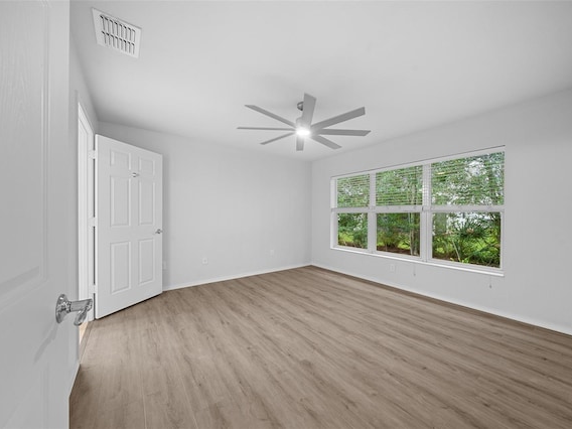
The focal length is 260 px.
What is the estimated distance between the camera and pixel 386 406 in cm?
157

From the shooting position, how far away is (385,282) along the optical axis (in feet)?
13.8

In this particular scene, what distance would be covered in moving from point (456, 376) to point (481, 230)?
2.12 meters

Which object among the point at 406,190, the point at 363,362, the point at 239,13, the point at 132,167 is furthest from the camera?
the point at 406,190

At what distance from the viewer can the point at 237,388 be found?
5.83 feet

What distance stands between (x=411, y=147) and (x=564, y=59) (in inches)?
74.8

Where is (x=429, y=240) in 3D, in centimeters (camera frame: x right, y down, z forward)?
(215, 38, 372)

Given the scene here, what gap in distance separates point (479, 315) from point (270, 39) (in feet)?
11.7

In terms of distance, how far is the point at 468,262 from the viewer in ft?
10.9

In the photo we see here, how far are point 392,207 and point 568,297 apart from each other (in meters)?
2.29

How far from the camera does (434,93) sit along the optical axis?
8.36ft

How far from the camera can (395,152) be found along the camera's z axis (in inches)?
159

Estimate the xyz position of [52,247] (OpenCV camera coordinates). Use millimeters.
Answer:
(-624, 88, 719)

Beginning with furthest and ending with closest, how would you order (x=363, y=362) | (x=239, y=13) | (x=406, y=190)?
(x=406, y=190), (x=363, y=362), (x=239, y=13)

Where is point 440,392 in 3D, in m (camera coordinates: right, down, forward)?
(1.04, 1.19, 1.67)

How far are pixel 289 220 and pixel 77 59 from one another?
4062 millimetres

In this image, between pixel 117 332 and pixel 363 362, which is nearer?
pixel 363 362

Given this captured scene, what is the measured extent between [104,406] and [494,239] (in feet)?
13.5

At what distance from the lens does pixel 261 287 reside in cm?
414

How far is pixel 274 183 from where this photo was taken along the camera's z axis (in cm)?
526

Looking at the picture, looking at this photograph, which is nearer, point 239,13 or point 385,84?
point 239,13

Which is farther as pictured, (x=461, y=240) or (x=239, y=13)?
(x=461, y=240)

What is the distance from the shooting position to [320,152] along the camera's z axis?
16.1 feet
